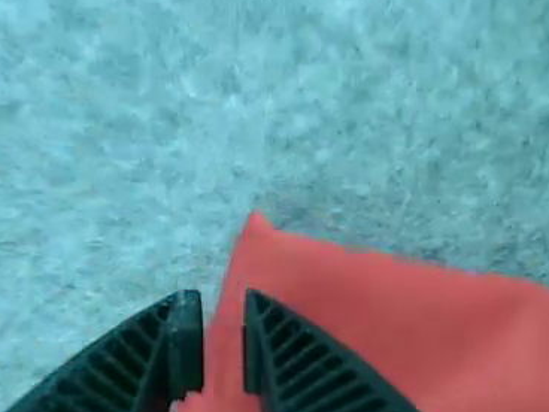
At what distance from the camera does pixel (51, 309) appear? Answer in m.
0.142
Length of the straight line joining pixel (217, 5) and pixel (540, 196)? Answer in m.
0.079
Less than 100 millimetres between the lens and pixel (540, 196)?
no
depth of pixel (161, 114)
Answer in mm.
135
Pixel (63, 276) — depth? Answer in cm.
14.0
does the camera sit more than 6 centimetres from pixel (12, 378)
yes
